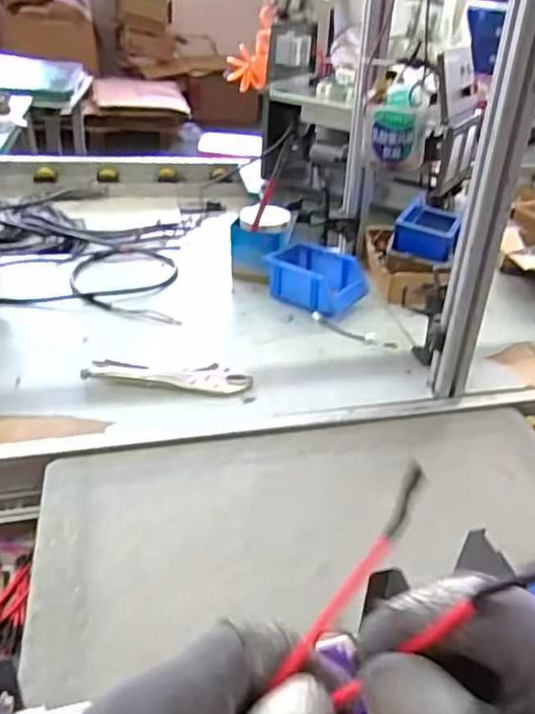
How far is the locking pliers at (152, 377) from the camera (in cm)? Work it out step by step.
Edge pixels: (91, 364), (252, 384)
True size across the view: about 21.8 cm
Size in pixels = sqrt((252 - 91)^2 + (384 - 364)^2) = 162 px
Focal length: about 620 px
Depth = focal length * true size / size in pixels = 620 * 21.8 / 162 = 83.4 cm
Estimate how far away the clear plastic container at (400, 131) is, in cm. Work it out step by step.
Edge pixels: (397, 84), (397, 169)
True size across the view: about 8.4 cm
Size in pixels = 169 - 84 = 85 px
Depth = focal length * true size / size in pixels = 620 * 8.4 / 85 = 61.3 cm
